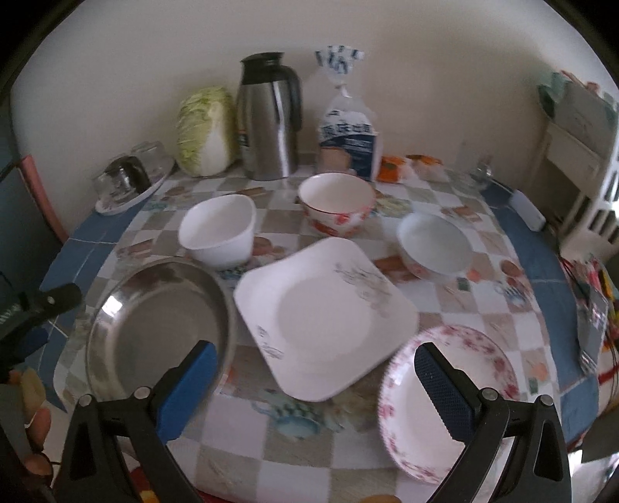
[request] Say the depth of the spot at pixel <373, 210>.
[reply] About 40.3 cm.
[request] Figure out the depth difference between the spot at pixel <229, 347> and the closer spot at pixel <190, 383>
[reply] Close to 14.2 cm.
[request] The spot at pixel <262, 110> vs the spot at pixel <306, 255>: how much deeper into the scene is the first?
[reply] Around 6.3 cm, I think.
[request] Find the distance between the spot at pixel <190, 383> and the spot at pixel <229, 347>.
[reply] Around 15.0 cm, point to point.
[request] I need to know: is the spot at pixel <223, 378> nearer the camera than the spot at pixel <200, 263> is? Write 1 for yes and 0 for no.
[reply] 1
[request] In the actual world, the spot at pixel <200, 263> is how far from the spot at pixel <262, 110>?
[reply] About 31.1 cm apart.
